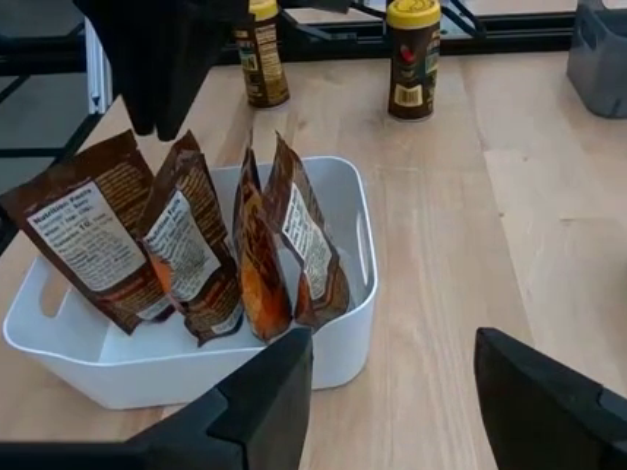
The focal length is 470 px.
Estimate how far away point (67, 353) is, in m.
0.280
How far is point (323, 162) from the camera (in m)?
0.320
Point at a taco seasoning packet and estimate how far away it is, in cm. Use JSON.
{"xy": [181, 234], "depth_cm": 26.3}
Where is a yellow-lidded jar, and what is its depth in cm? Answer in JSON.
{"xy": [256, 37], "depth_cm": 47.1}
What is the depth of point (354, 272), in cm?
34.4
